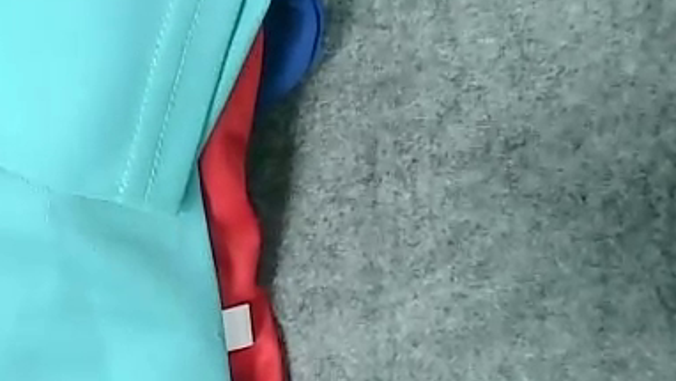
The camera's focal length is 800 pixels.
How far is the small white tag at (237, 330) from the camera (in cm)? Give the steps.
Real size ≈ 1.4 cm
Edge pixels: (235, 306), (240, 350)
Apparent size = √((240 − 235)² + (350 − 306)²) = 44 px
Distance from the camera = focal length × real size ÷ apparent size = 800 × 1.4 ÷ 44 = 25.5 cm
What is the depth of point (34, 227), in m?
0.220
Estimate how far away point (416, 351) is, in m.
0.246
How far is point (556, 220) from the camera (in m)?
0.235
